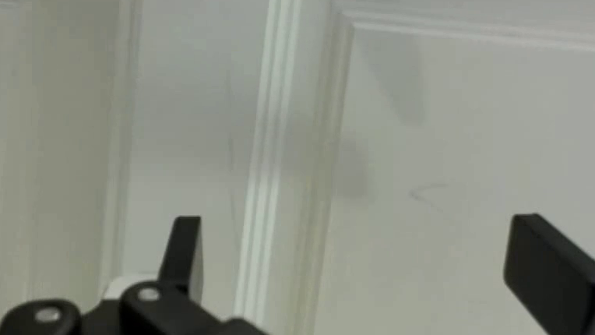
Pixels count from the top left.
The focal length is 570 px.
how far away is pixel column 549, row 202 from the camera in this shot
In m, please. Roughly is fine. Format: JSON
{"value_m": 0.23}
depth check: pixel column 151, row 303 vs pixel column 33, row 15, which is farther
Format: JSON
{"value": "pixel column 33, row 15"}
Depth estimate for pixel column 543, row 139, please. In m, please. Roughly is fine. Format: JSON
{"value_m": 0.23}
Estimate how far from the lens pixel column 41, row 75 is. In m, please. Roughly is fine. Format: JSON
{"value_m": 0.27}
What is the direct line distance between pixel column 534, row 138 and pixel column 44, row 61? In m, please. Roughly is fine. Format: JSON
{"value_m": 0.22}
